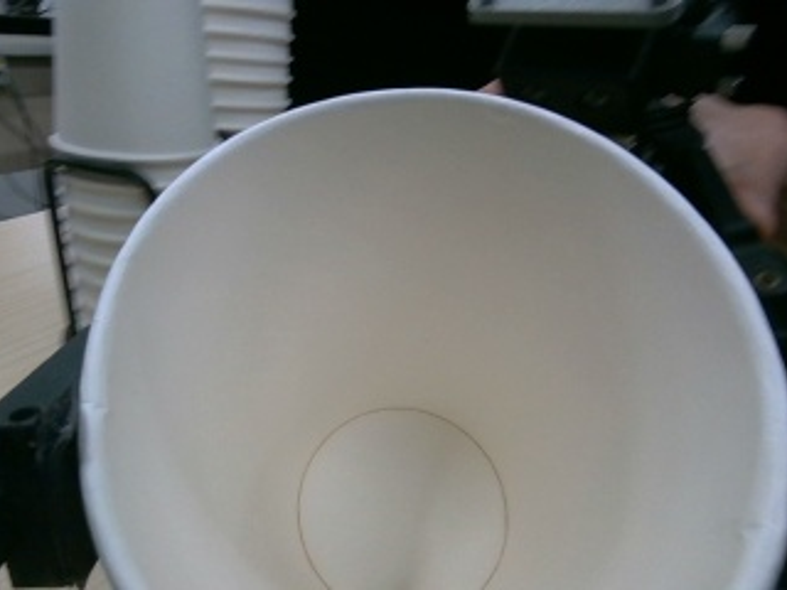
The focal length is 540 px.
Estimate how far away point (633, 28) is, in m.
0.153
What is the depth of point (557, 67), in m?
0.175
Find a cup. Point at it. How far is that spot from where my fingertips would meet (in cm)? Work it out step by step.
Where the fingertips would meet: at (383, 331), depth ≈ 11.4 cm
Cup: at (407, 345), depth ≈ 12.0 cm
Forward = object depth - fingertip depth = 12.0 - 11.4 = 0.6 cm
Right of the fingertips ≈ 0.6 cm
Down from the fingertips ≈ 0.4 cm
Distance = √(forward² + right² + down²) = √(0.6² + 0.6² + 0.4²) = 0.9 cm
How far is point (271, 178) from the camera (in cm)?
8.6
